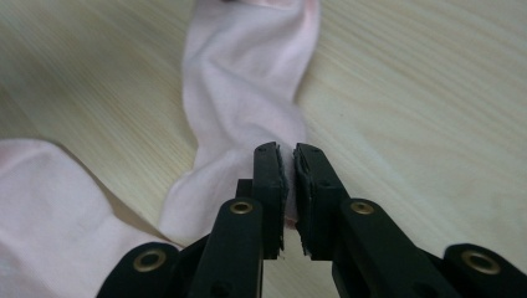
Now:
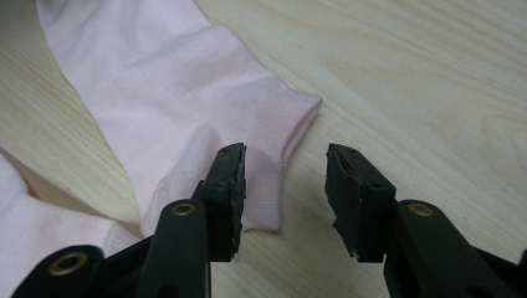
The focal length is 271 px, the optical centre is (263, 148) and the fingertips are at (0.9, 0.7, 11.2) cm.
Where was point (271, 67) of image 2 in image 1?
[316, 130]
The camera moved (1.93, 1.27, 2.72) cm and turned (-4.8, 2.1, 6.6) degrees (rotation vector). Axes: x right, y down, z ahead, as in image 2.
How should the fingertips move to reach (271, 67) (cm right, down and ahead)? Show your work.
Match in image 1: (316, 130)
Lens distortion: small
With the camera's turn undone = (316, 130) rotated by (4.8, -2.1, -6.6) degrees = (303, 102)
Disparity in y = 102 - 67 = 35 px
Pixels from centre = 102 - 148 = -46 px
Depth = (focal length * move down - pixels from centre * move ahead) / disparity = (271 * 1.27 - (-46) * 2.72) / 35 = (344.17 - (-125.12)) / 35 = 469.29 / 35 = 13.4 cm
Right of the camera = (x - centre x) * depth / focal length = (271 - 263) * 13.4 / 271 = 0.4 cm
Down from the camera = (y - centre y) * depth / focal length = (67 - 148) * 13.4 / 271 = -4.0 cm
Offset = (right, down, depth) - fingertips = (0.4, -4.0, 13.4) - (0.9, 0.7, 11.2) = (-0.5, -4.7, 2.2) cm
Would closing now pinch that exact spot? no
